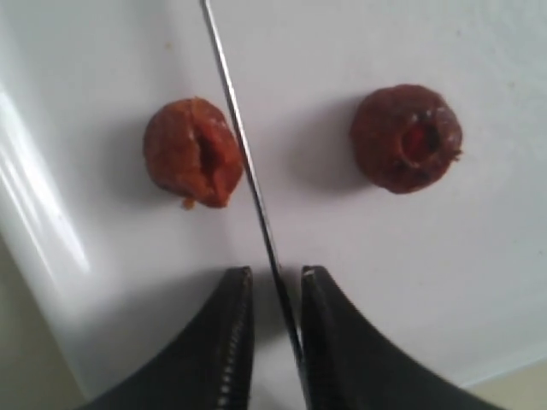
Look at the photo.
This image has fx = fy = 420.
I want to know how far pixel (x=205, y=355) is from the camera.
=> 0.074 meters
How far is the thin metal skewer at pixel (x=247, y=154) from where the picture was taken?
=> 0.113 meters
Between pixel (x=237, y=324) and the tray at pixel (x=325, y=51), what's closest to the camera?
=> pixel (x=237, y=324)
What's the depth to pixel (x=318, y=304)?
=> 0.093 meters
How far from the camera would you say pixel (x=138, y=321) is?
=> 0.120 meters
Estimate how far from the lens pixel (x=154, y=320) is.
=> 0.120 meters
How far away from the viewer does pixel (x=514, y=294) sit?
=> 0.133 meters
